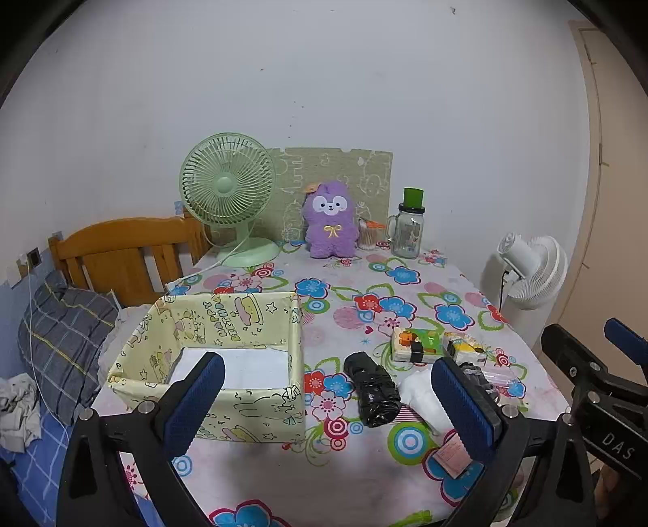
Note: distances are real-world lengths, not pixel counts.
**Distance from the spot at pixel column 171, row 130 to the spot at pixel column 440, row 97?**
The distance of the spot at pixel column 440, row 97 from the spot at pixel column 171, row 130 is about 84.5 centimetres.

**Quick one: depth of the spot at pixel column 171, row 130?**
Measured from the camera, the spot at pixel column 171, row 130 is 55.4 centimetres away.

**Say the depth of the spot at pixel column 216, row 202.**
The depth at the spot at pixel column 216, row 202 is 47.3 centimetres.

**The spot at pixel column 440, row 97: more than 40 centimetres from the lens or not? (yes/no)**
Yes.

